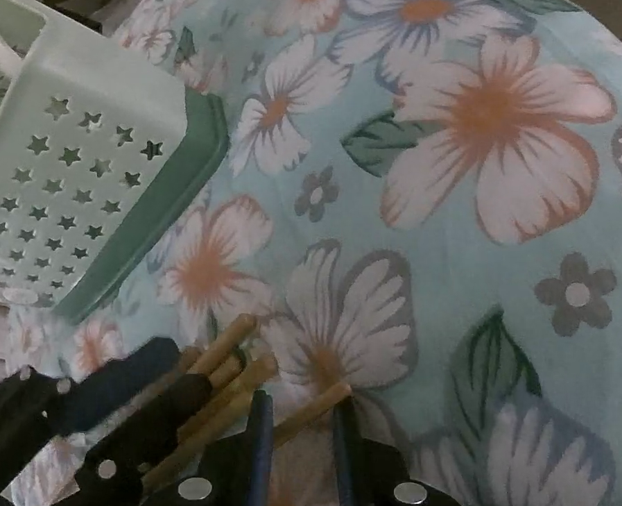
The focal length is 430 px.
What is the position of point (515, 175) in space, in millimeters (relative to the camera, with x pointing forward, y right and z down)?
(95, 50, -20)

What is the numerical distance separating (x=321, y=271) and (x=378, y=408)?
0.045 m

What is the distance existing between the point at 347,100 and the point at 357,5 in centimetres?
5.0

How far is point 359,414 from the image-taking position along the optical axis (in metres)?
0.104

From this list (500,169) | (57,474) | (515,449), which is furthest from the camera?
(57,474)

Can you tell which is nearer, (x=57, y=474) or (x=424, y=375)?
(x=424, y=375)

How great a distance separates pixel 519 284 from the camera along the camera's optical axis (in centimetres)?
8.7

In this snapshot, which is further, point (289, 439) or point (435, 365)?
point (289, 439)

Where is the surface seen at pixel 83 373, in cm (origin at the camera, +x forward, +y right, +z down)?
(22.2, -13.9, 6.9)

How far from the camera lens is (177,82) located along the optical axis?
20.2cm

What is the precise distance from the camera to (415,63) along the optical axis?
0.125 meters

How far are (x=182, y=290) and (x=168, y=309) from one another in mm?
12

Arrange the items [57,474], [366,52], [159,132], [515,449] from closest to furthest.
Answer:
1. [515,449]
2. [366,52]
3. [159,132]
4. [57,474]

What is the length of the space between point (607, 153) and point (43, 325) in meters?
0.363

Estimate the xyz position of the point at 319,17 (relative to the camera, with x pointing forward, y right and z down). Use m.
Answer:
(0.164, 0.004, -0.103)

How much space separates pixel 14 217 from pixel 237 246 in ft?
0.387

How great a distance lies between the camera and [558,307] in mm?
80

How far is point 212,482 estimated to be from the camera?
0.078 metres

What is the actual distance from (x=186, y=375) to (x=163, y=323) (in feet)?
0.166

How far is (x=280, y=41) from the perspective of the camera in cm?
17.9

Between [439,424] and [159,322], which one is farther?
[159,322]

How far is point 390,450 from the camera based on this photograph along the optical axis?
0.290 feet

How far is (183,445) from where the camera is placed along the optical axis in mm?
125
